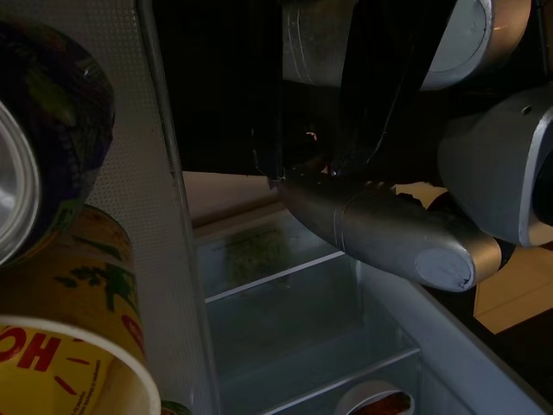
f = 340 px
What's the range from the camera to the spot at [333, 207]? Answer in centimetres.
46 centimetres
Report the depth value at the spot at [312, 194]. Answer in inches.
19 inches
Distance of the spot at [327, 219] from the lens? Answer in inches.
18 inches
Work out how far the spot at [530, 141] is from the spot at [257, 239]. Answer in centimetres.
66 centimetres
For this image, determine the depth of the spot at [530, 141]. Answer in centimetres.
24 centimetres
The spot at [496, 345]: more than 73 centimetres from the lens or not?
No
